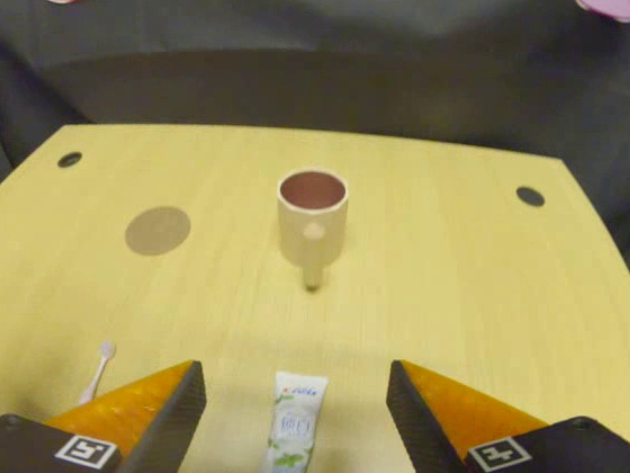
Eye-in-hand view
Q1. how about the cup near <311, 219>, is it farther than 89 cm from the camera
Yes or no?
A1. no

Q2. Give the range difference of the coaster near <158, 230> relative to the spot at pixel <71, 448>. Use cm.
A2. The coaster near <158, 230> is farther by 40.5 cm.

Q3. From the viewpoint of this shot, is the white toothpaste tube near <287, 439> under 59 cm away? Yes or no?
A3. yes

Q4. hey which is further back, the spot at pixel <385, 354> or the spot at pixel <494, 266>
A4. The farther one is the spot at pixel <494, 266>.

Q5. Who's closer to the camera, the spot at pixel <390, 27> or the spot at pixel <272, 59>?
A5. It's the spot at pixel <390, 27>.

